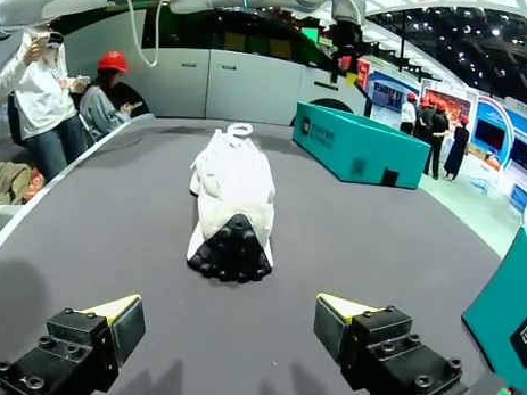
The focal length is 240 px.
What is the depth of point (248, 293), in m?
0.226
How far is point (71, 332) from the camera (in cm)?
6.3
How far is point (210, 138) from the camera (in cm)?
72.5
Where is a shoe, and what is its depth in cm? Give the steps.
Location: (232, 187)
Edges: (197, 201), (272, 203)
Apparent span = sqrt((272 - 197)**2 + (203 - 201)**2) = 75 px
True span ~ 7.4 cm
Depth = focal length * true span / apparent span = 240 * 7.4 / 75 = 23.7 cm
